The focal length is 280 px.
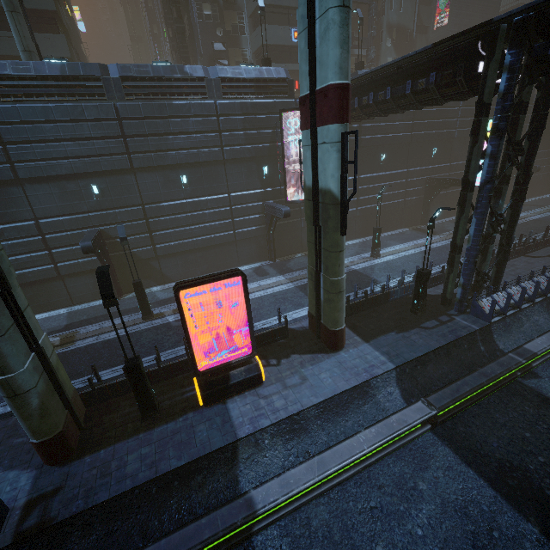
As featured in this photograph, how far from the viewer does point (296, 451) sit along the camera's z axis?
9320 mm

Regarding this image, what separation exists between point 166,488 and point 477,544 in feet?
27.9

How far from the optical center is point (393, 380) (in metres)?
11.2

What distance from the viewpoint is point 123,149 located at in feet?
55.9

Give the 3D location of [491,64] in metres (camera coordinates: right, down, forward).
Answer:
(8.36, -8.13, 10.59)

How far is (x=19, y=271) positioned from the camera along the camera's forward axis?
17.0 m

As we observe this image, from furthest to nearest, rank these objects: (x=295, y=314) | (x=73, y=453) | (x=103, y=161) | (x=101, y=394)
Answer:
(x=103, y=161)
(x=295, y=314)
(x=101, y=394)
(x=73, y=453)

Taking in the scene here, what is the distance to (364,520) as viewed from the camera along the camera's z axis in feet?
25.1

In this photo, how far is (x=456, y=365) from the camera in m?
12.1

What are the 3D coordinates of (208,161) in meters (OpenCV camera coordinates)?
(-4.68, -7.94, 19.33)

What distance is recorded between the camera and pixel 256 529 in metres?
7.52

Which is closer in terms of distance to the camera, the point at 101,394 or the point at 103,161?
the point at 101,394

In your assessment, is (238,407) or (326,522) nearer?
(326,522)

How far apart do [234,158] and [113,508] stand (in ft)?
63.5

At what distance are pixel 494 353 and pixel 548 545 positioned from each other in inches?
293

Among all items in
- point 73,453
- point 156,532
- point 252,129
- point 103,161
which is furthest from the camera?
point 252,129

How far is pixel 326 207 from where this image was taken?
33.3 ft

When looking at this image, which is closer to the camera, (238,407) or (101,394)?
(238,407)

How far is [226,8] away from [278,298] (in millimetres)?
29550

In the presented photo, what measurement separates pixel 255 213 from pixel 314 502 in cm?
1829

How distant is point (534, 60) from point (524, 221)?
78.2 feet

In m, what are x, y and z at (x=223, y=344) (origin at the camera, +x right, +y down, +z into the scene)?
(-2.54, 3.44, 13.67)

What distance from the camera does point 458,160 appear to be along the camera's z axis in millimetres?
29375
